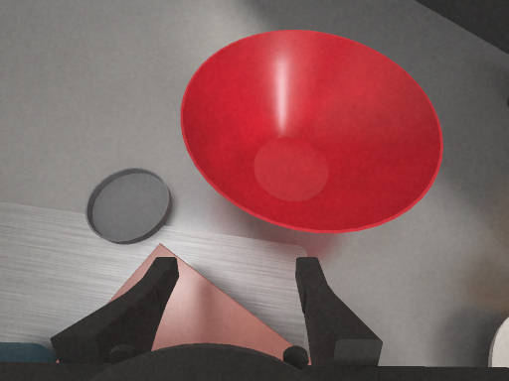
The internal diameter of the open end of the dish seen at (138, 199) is 7 cm.
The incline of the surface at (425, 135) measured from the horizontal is 68°.
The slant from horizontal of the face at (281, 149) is 0°.
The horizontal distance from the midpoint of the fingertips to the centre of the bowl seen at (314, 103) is 14 cm.
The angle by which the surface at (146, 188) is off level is 0°.
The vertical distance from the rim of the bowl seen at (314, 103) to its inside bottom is 9 cm.
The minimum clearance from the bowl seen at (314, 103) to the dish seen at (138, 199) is 7 cm.
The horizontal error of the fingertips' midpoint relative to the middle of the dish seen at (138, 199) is 14 cm.
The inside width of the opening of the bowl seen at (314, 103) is 20 cm.
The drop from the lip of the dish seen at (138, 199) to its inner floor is 1 cm.
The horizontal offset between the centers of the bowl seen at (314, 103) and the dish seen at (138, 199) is 17 cm.
